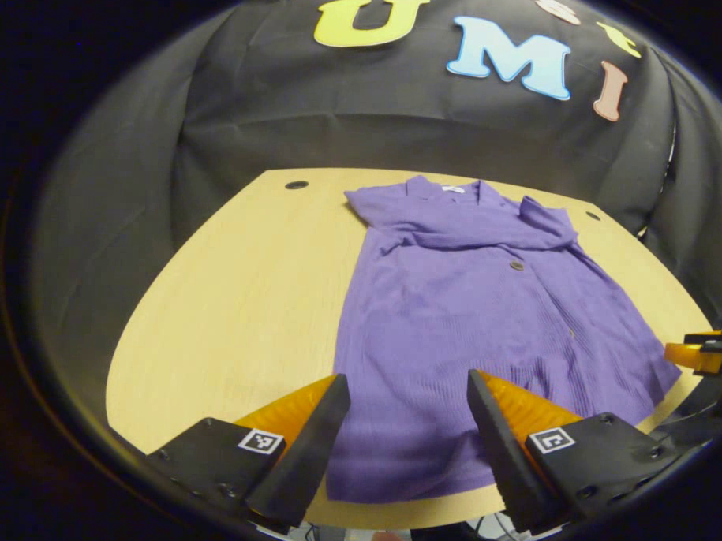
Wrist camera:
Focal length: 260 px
(1) camera to the purple garment at <473, 320> distance pls
Tell me briefly.
Solution: Maybe 254 millimetres.
(2) In terms of depth, which comes first from the camera: the spot at pixel <622, 260> or the spot at pixel <443, 418>? Tell me briefly.
Solution: The spot at pixel <443, 418>, I think.
(3) From this vantage point, how far off is the wood table at <236, 297>? Answer in a sentence.
Solution: I'd estimate 297 millimetres.
(4) Which is the more distant of the spot at pixel <364, 128> and the spot at pixel <284, 210>? Answer in a sentence.
Solution: The spot at pixel <364, 128> is the more distant one.
(5) Which is farther out, the spot at pixel <506, 116> or the spot at pixel <342, 314>? Answer in a sentence.
Solution: The spot at pixel <506, 116> is farther.
(6) Any idea how far the wood table at <236, 297> is from the purple garment at <473, 320>? Tell me briefly.
Solution: Best guess: 291 millimetres.
(7) Checking: how far is the spot at pixel <540, 134> from my camera right now? Answer in a sentence.
Solution: I'd say 512 millimetres.
